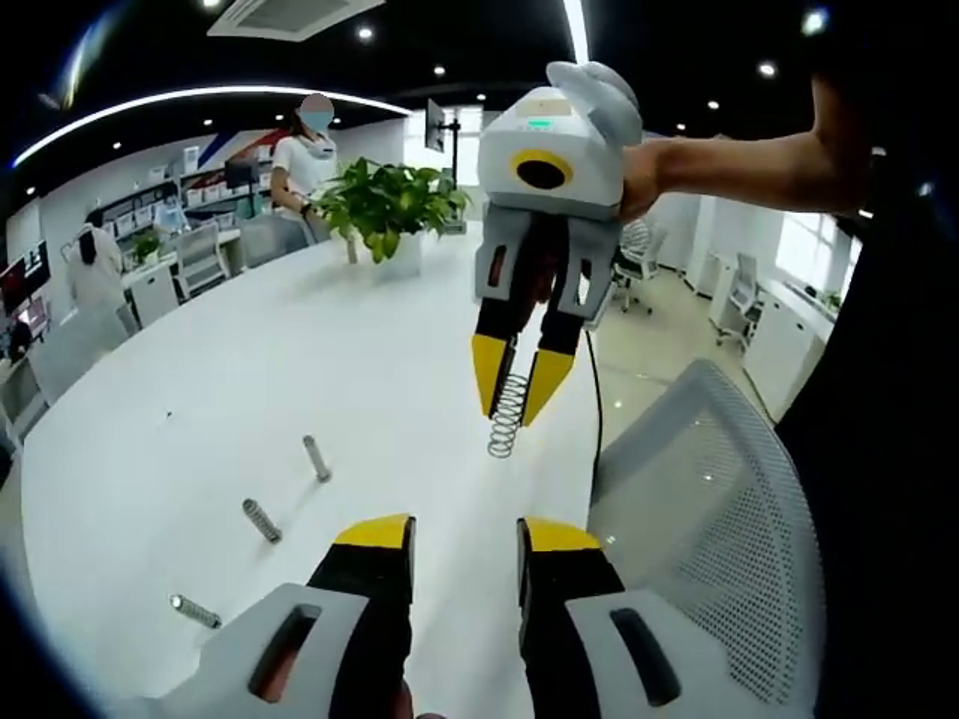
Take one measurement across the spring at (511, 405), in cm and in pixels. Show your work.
Actual span: about 5.1 cm
Edge pixels: (495, 455), (521, 376)
Apparent span = sqrt((521 - 495)^2 + (455 - 376)^2) = 83 px
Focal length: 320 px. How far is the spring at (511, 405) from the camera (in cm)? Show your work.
Distance = focal length * actual span / apparent span = 320 * 5.1 / 83 = 19.7 cm
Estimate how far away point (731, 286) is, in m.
2.309
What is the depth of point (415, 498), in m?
0.281
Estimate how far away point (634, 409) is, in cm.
166.7
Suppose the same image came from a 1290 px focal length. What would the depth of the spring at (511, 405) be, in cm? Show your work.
Distance = focal length * actual span / apparent span = 1290 * 5.1 / 83 = 79.3 cm
